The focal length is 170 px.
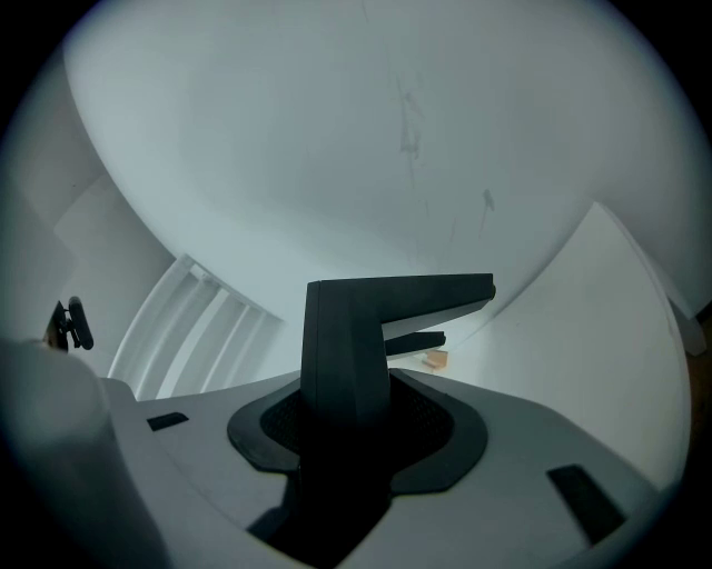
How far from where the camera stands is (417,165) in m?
0.128

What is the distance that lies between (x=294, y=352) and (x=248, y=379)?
315 mm

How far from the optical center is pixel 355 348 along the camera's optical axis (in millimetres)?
84

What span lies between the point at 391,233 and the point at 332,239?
0.302ft

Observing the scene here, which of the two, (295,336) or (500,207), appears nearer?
(500,207)

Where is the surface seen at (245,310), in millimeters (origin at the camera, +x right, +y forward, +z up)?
(-764, 1009, -190)

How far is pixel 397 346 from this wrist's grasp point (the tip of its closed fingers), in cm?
6.0

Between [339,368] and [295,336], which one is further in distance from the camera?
[295,336]

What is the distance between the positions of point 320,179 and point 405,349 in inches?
7.94

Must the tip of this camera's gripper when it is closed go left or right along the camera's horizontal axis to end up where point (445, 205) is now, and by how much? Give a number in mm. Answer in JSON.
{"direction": "right", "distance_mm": 93}

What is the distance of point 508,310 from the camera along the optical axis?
21.0 centimetres

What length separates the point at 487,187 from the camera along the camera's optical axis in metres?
0.116

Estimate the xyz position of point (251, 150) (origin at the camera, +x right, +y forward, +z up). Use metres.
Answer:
(-0.135, 0.160, 0.168)

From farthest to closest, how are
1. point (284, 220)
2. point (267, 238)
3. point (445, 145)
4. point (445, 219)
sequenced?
point (267, 238)
point (284, 220)
point (445, 219)
point (445, 145)

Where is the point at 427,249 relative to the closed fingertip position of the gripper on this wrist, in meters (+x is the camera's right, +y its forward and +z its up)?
(0.094, 0.092, 0.094)

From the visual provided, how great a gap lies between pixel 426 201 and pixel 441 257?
77mm

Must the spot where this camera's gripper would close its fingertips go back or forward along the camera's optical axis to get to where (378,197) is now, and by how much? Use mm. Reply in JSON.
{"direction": "forward", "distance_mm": 61}

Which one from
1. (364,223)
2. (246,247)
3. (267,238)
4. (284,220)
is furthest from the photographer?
(246,247)

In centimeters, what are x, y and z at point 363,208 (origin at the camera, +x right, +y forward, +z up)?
(0.6, 18.6, 8.6)

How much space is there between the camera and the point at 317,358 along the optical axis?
3.19 inches

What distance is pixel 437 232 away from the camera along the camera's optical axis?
175 millimetres

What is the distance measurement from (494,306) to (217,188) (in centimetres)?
52.4

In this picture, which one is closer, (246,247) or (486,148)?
(486,148)

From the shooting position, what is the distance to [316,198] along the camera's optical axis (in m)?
0.195

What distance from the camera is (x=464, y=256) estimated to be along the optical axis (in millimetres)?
183

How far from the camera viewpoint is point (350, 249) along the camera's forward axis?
24.9cm

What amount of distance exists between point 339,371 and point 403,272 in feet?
0.644
